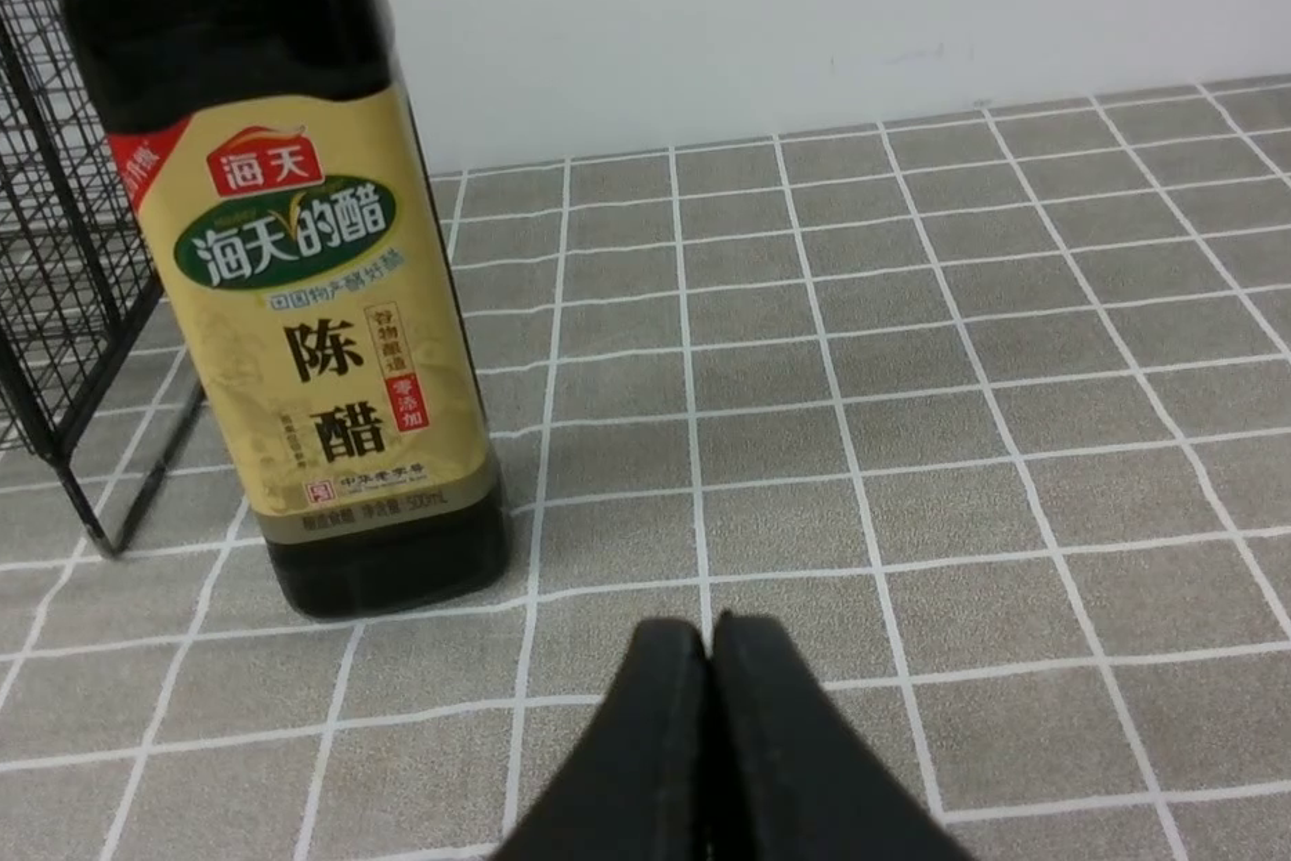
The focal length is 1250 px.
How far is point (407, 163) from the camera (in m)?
0.304
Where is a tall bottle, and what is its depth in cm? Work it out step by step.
Position in the image: (295, 282)
Endpoints: (154, 263), (432, 188)
Size in pixels = √((432 - 154)² + (263 - 188)²) = 288 px
Real size ≈ 6.7 cm
Distance = focal length · real size / size in pixels = 1250 · 6.7 / 288 = 29.1 cm
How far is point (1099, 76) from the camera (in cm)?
57.4
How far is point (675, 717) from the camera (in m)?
0.094
